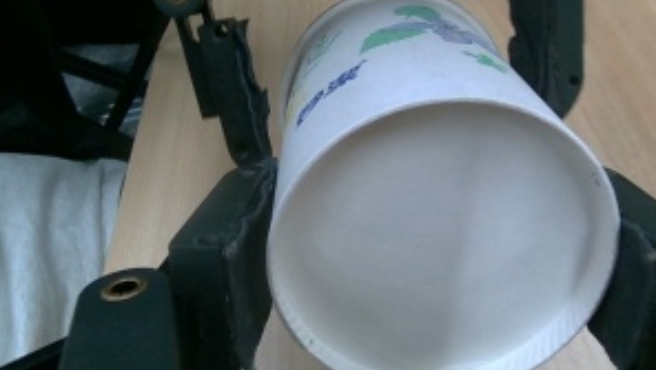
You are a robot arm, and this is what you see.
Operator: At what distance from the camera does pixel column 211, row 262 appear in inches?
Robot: 2.7 in.
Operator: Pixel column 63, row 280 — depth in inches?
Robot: 10.6 in.
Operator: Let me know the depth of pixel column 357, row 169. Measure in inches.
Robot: 2.7 in.
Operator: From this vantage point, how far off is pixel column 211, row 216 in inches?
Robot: 3.0 in.
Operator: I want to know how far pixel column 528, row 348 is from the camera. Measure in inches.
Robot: 3.1 in.
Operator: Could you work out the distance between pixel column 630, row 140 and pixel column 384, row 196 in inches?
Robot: 8.1 in.
